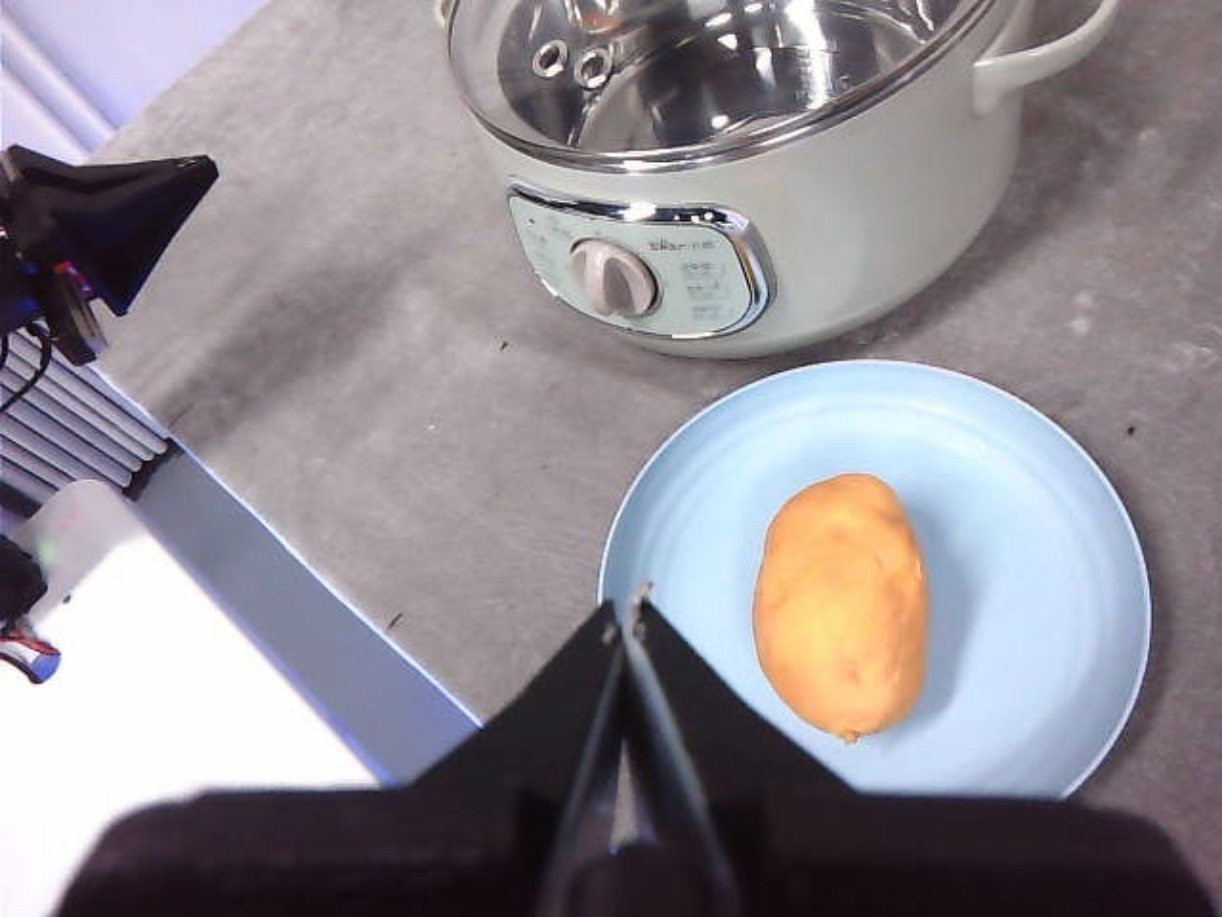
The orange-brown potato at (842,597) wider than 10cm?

No.

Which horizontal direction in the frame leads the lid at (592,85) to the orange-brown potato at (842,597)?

right

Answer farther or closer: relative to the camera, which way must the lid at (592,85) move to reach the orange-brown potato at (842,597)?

closer

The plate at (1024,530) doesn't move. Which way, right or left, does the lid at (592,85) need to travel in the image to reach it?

right

